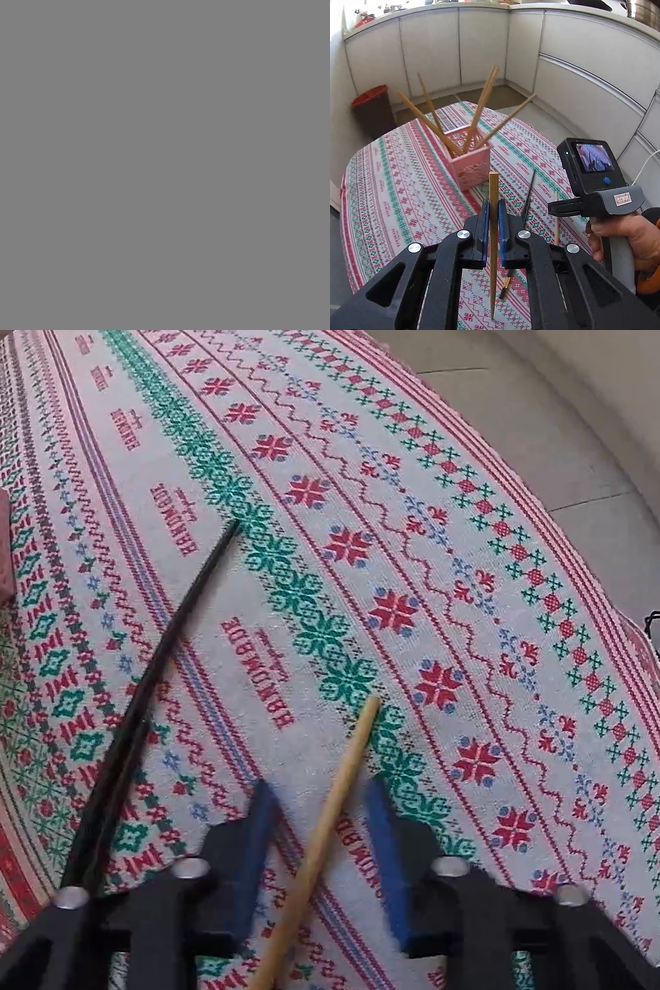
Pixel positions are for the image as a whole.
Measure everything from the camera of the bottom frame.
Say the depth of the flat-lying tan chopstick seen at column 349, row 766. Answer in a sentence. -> From the viewpoint of this photo, the flat-lying tan chopstick seen at column 349, row 766 is 12.2 centimetres away.
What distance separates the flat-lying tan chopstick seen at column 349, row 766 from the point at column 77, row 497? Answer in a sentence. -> A string stretched from the flat-lying tan chopstick seen at column 349, row 766 to the point at column 77, row 497 would measure 16.5 centimetres.
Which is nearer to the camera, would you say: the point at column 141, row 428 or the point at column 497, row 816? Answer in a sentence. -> Checking the point at column 141, row 428 against the point at column 497, row 816, the one with less depth is the point at column 497, row 816.
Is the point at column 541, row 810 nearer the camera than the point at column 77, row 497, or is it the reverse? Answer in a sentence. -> The nearer to the camera, of the point at column 541, row 810 and the point at column 77, row 497, is the point at column 541, row 810.
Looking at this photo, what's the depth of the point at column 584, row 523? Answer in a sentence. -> Looking through the camera, the point at column 584, row 523 is about 45.0 centimetres away.
